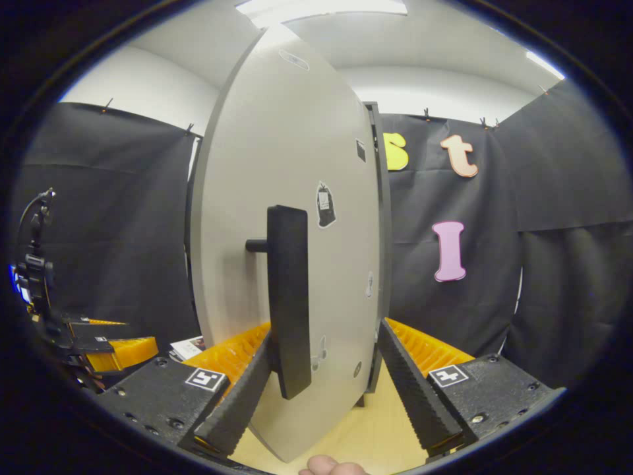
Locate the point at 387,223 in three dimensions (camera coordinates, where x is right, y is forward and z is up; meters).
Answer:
(0.153, 0.439, 0.035)

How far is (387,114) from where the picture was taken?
3.327ft

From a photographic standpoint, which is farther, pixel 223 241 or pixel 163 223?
pixel 163 223

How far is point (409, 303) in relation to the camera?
0.873 meters

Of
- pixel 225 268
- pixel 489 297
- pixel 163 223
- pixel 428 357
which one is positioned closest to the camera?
pixel 428 357

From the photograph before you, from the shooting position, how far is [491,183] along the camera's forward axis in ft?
2.533

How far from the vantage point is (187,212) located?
40.97 inches

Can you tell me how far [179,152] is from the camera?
0.984 meters

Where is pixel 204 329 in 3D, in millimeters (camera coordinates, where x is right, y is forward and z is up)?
(-70, 107, -64)

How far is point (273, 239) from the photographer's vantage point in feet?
0.380

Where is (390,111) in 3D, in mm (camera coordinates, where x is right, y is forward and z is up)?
(442, 1017, 870)

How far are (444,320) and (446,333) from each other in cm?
8.7

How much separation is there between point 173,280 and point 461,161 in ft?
5.426

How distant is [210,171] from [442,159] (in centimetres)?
112.9

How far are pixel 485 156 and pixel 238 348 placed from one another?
51.44 inches

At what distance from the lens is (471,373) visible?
0.177 ft

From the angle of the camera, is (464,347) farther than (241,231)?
Yes

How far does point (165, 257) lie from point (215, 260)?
1055mm

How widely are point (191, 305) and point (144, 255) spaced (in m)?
0.412

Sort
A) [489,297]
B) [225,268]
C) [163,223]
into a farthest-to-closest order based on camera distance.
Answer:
[163,223], [489,297], [225,268]

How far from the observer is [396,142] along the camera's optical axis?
973 mm

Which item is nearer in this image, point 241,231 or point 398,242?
point 241,231

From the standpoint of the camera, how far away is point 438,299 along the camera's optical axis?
833mm
